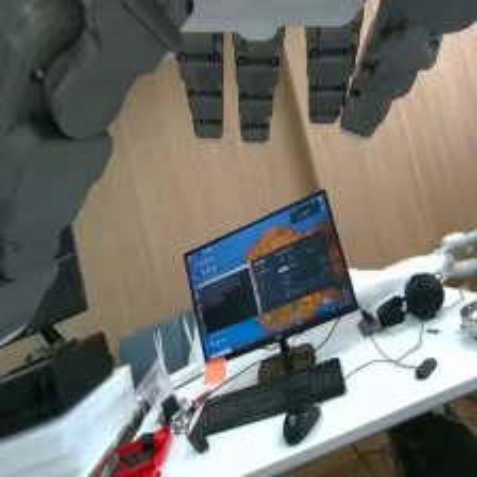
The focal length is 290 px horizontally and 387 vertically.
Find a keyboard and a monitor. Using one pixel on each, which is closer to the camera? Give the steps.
Keyboard: pixel (324, 382), depth ≈ 78.7 cm
Monitor: pixel (280, 275), depth ≈ 101.5 cm
Comparison: 78.7 < 101.5
Closer to the camera: keyboard
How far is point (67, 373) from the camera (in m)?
0.98
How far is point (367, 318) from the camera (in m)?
1.05
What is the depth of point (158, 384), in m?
1.06
